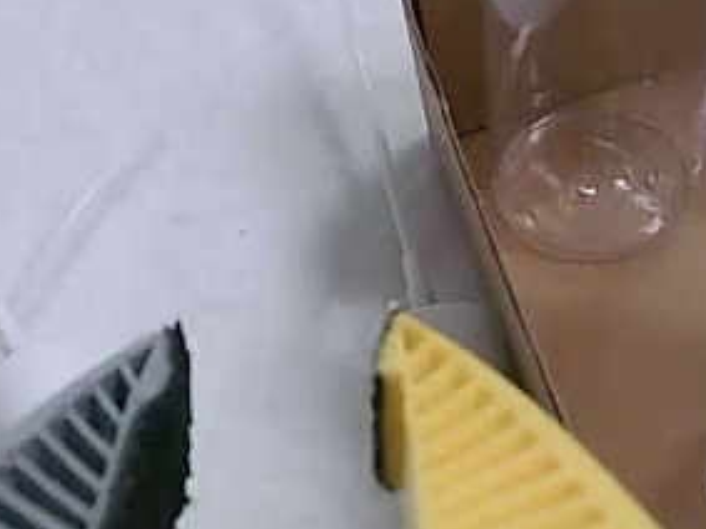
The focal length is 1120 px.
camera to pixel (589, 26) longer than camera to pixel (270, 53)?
No.
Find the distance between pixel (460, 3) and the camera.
Approx. 225 millimeters.
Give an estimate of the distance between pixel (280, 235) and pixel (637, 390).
Approx. 82 millimeters.
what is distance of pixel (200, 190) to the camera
Approx. 263 millimeters.
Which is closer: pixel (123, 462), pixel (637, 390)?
Pixel (123, 462).
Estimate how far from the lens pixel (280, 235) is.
Approx. 252 millimeters.
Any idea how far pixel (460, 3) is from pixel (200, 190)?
Approx. 77 millimeters.
